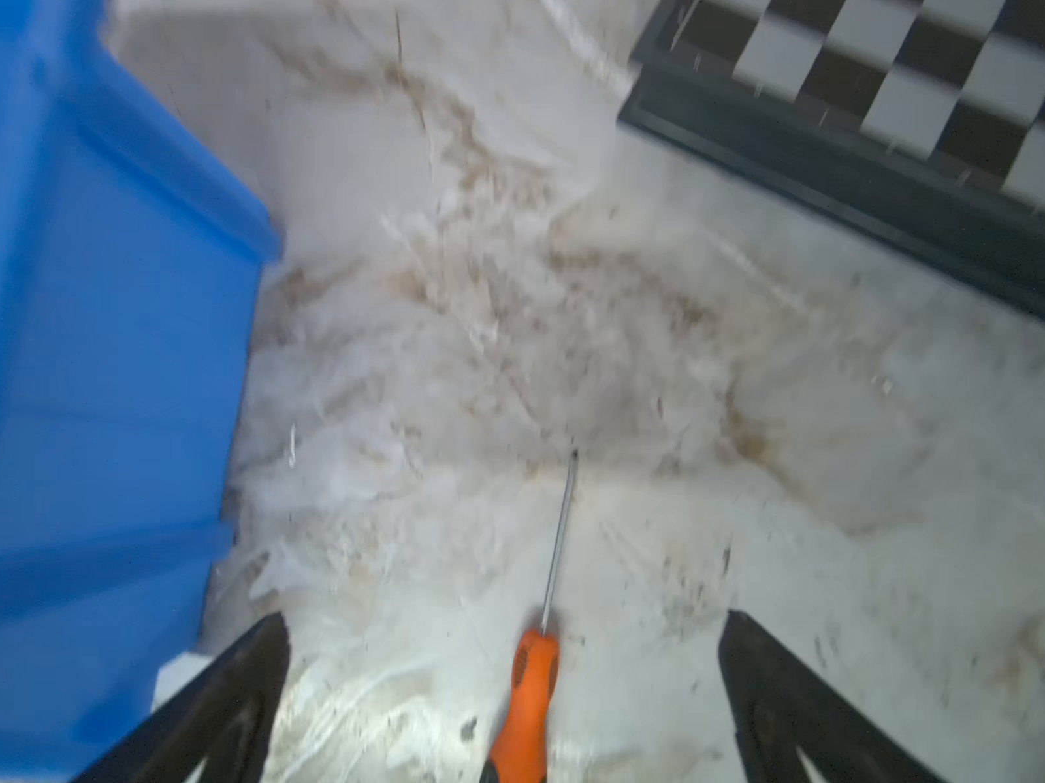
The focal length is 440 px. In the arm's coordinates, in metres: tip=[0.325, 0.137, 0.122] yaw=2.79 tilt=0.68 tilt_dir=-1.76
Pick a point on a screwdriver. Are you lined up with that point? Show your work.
Screwdriver: pixel (517, 754)
Spot straight below the gripper: (531, 557)
Offset right in the picture ≈ -0.006 m
Offset up in the picture ≈ -0.067 m
Picture right, in the arm's axes = (cos(yaw), sin(yaw)) = (cos(2.79), sin(2.79)) = (-0.939, 0.344)
Picture up, in the arm's axes = (-sin(yaw), cos(yaw)) = (-0.344, -0.939)
Move = offset right × picture right + offset up × picture up = -0.006 × (-0.939, 0.344) + (-0.067) × (-0.344, -0.939) = (0.029, 0.061) m
New position = tip + move = (0.325, 0.137) + (0.029, 0.061) = (0.354, 0.198) m
Distance to move = √(0.029² + 0.061²) = 0.068 m
Lined up (within 0.02 m)? 0.068 ≥ 0.02, so no
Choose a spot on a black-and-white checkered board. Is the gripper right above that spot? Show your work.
Black-and-white checkered board: pixel (996, 88)
Spot straight below the gripper: (531, 557)
Offset right in the picture ≈ 0.185 m
Offset up in the picture ≈ 0.171 m
Picture right, in the arm's axes = (cos(yaw), sin(yaw)) = (cos(2.79), sin(2.79)) = (-0.939, 0.344)
Picture up, in the arm's axes = (-sin(yaw), cos(yaw)) = (-0.344, -0.939)
Move = offset right × picture right + offset up × picture up = 0.185 × (-0.939, 0.344) + 0.171 × (-0.344, -0.939) = (-0.233, -0.097) m
New position = tip + move = (0.325, 0.137) + (-0.233, -0.097) = (0.092, 0.040) m
Distance to move = √((-0.233)² + (-0.097)²) = 0.252 m
Lined up (within 0.02 m)? 0.252 ≥ 0.02, so no
